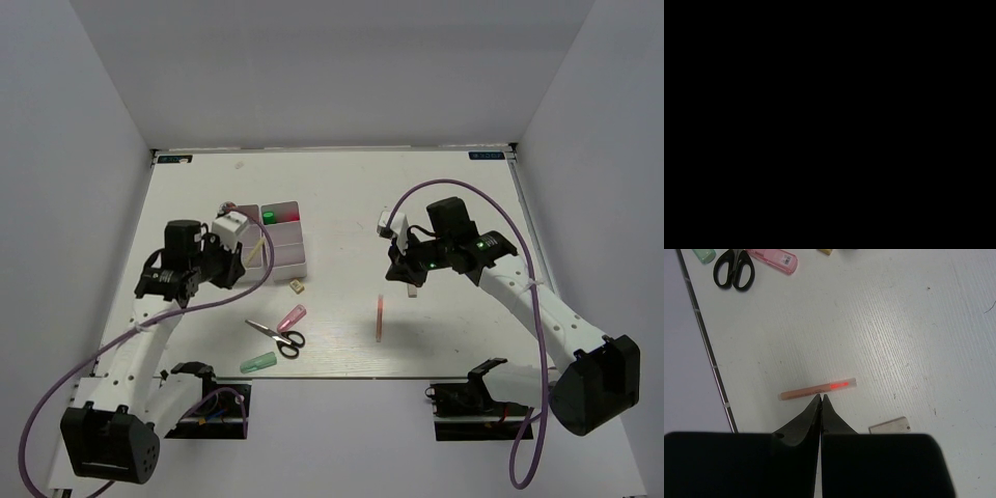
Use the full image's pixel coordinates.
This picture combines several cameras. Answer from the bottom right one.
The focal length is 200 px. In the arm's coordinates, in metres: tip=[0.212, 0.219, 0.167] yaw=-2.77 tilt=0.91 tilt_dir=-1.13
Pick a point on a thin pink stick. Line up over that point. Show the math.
Thin pink stick: at (818, 388)
Spot straight below the gripper: (834, 389)
Error right in the picture ≈ -0.025 m
Error up in the picture ≈ 0.002 m
Picture right, in the arm's axes = (cos(yaw), sin(yaw)) = (cos(-2.77), sin(-2.77)) = (-0.932, -0.363)
Picture up, in the arm's axes = (-sin(yaw), cos(yaw)) = (0.363, -0.932)
Move = error right × picture right + error up × picture up = -0.025 × (-0.932, -0.363) + 0.002 × (0.363, -0.932) = (0.024, 0.007) m
Target = tip + move = (0.212, 0.219) + (0.024, 0.007) = (0.236, 0.226) m
Length of the move = √(0.024² + 0.007²) = 0.025 m
Lined up before the move (within 0.02 m)? 0.025 ≥ 0.02, so no
